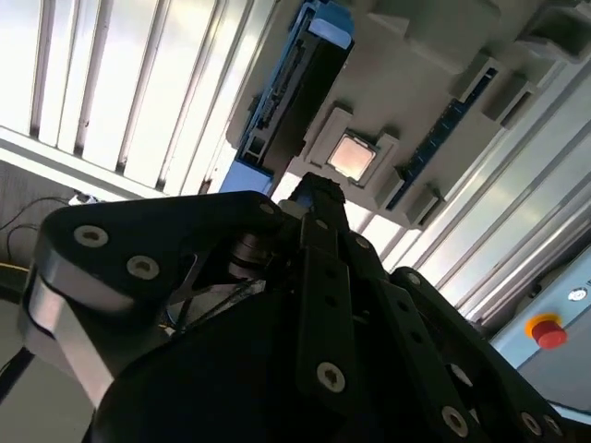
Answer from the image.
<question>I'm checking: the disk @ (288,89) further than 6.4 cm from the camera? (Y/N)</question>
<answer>Y</answer>
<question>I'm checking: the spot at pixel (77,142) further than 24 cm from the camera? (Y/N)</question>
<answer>Y</answer>
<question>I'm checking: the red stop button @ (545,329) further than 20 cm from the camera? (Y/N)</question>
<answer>Y</answer>
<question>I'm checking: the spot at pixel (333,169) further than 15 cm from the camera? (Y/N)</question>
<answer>Y</answer>
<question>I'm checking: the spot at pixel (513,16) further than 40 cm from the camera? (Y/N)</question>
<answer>N</answer>
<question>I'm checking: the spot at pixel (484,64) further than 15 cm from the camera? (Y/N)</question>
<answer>Y</answer>
